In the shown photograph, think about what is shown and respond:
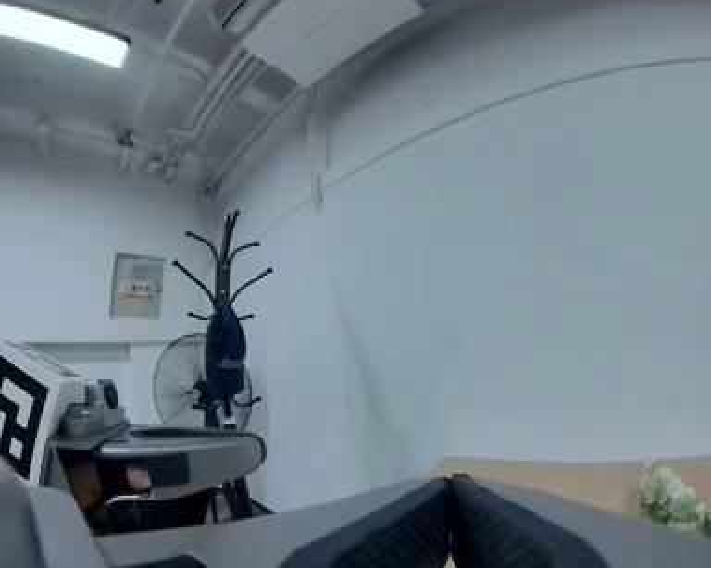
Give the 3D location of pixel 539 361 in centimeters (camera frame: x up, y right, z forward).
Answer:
(-26.1, 63.3, 80.5)

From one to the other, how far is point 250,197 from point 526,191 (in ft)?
8.616

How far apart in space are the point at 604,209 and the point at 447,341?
808 mm

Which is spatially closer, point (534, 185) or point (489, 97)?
point (534, 185)

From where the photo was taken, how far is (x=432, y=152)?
1.380 m

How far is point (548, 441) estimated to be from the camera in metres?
0.710

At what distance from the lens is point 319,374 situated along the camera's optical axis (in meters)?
1.703

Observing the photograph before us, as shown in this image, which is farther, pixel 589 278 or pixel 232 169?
pixel 232 169

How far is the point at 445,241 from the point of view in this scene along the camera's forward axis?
1.207 metres

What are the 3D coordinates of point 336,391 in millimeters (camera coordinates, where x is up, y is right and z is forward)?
(-606, -132, 1572)

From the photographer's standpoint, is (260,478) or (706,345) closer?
(706,345)

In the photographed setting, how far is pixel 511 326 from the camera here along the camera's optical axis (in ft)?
2.985

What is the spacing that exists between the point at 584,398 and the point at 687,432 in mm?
384

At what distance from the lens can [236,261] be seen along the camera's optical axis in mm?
2923

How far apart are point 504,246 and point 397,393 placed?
2.689 ft

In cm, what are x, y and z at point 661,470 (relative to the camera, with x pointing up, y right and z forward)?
(-37.4, 60.7, 26.2)

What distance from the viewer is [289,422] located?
1895 mm

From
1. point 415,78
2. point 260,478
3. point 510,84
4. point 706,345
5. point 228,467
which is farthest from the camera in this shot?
point 260,478

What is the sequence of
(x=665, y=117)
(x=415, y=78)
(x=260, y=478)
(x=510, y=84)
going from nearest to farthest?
1. (x=665, y=117)
2. (x=510, y=84)
3. (x=415, y=78)
4. (x=260, y=478)

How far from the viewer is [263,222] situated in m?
2.570

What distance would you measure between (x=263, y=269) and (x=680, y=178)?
2627 millimetres

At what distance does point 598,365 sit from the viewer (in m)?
0.655

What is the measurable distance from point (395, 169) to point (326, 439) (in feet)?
5.312
